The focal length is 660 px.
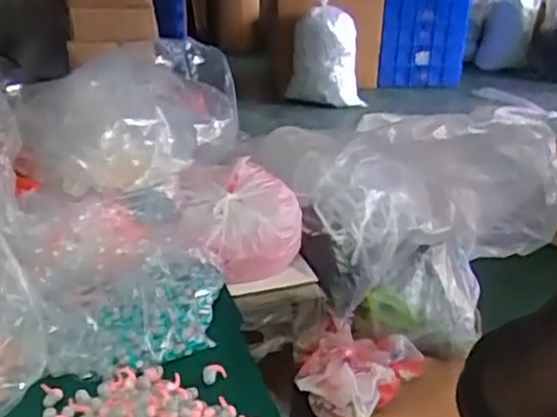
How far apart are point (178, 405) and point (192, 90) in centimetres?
66.1

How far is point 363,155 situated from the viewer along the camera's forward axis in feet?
3.706

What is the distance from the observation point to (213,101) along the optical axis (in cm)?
116.0

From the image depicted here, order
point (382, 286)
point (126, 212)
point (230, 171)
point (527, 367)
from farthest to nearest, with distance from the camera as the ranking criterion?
1. point (382, 286)
2. point (230, 171)
3. point (126, 212)
4. point (527, 367)

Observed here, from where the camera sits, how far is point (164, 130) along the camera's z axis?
3.448 ft

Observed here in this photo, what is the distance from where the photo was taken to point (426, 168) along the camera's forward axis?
1.333 metres

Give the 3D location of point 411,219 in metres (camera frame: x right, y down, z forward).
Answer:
(0.228, 0.018, 1.132)

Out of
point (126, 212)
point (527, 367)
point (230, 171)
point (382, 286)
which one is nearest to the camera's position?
point (527, 367)

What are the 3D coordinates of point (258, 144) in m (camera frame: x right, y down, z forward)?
(-0.039, -0.125, 1.294)

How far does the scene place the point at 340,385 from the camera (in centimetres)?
104.1

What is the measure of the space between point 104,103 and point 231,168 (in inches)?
9.84

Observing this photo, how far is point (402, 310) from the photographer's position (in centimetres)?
116.5

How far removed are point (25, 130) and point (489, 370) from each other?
92.3 centimetres

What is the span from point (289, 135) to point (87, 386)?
75.2 centimetres

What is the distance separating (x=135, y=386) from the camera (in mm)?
671

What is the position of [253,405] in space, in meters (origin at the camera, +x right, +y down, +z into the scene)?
(-0.041, 0.325, 1.092)

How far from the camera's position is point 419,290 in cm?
116.4

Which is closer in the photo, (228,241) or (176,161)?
(228,241)

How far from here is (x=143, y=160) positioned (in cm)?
100.8

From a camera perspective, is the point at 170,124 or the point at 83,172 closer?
the point at 83,172

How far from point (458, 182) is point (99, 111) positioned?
0.768m

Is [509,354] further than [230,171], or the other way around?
[230,171]

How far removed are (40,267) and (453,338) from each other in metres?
0.731
